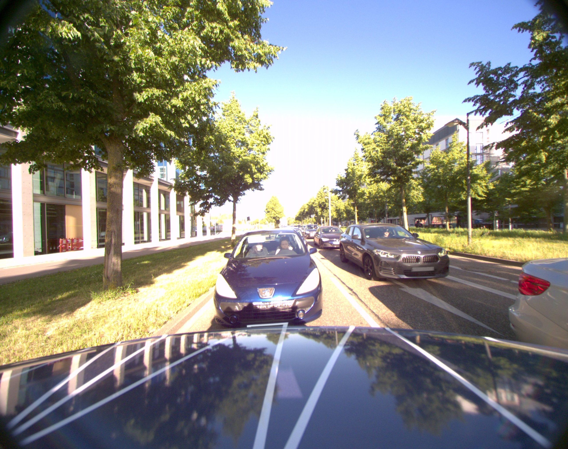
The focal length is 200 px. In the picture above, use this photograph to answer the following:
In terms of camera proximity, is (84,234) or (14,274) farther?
(84,234)

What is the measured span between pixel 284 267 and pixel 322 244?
8670 millimetres

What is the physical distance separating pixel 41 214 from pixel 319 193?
1535 inches

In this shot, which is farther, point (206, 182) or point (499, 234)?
point (499, 234)

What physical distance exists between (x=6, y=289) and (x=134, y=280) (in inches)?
143

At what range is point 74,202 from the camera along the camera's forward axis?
15.4m

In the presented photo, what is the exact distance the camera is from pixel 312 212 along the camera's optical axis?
185 feet

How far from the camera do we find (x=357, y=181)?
22.1 metres

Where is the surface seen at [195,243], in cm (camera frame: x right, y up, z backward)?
(-962, -180, -2138)

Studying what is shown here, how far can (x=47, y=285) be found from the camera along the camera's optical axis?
20.5 ft

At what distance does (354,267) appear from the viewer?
25.0 feet

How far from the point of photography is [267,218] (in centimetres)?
5403

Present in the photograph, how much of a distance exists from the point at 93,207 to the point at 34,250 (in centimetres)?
452

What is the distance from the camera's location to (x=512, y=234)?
1669 centimetres

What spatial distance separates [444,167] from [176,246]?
3135cm

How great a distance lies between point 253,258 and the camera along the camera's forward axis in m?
4.67

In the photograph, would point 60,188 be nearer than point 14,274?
No

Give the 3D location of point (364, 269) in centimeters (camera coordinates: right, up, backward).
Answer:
(221, -121, -559)

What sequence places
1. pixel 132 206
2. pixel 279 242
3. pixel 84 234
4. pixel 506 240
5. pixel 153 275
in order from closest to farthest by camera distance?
pixel 279 242 → pixel 153 275 → pixel 506 240 → pixel 84 234 → pixel 132 206

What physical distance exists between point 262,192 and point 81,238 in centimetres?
1494

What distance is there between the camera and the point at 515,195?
1022 inches

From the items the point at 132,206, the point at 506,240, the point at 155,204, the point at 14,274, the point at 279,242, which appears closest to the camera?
the point at 279,242

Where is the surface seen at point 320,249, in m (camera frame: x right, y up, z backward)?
(2.17, -1.41, -12.13)
